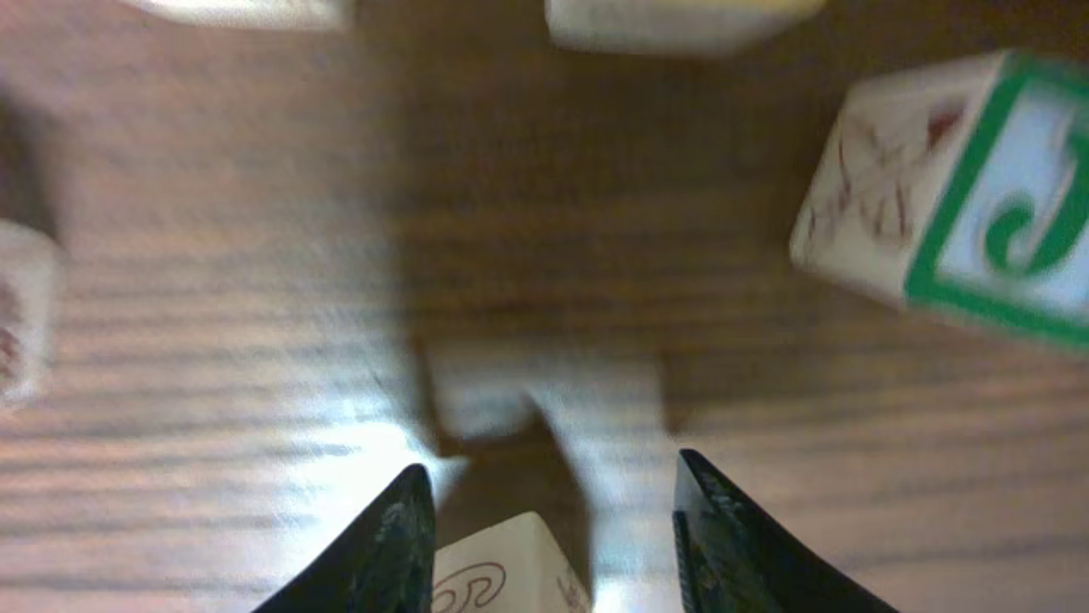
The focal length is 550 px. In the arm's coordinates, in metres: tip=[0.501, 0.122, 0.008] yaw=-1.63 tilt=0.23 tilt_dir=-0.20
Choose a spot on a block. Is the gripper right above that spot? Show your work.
Block: pixel (943, 218)
Going straight down, the gripper lands at: (536, 468)
Error right in the image ≈ 0.049 m
Error up in the image ≈ 0.050 m
Image right, in the arm's axes = (cos(yaw), sin(yaw)) = (cos(-1.63), sin(-1.63)) = (-0.059, -0.998)
Image up, in the arm's axes = (-sin(yaw), cos(yaw)) = (0.998, -0.059)
Move = error right × image right + error up × image up = 0.049 × (-0.059, -0.998) + 0.050 × (0.998, -0.059) = (0.047, -0.052) m
New position = tip + move = (0.501, 0.122) + (0.047, -0.052) = (0.548, 0.070) m
Length of the move = √(0.047² + (-0.052)²) = 0.070 m
Lined up (within 0.02 m)? 0.070 ≥ 0.02, so no
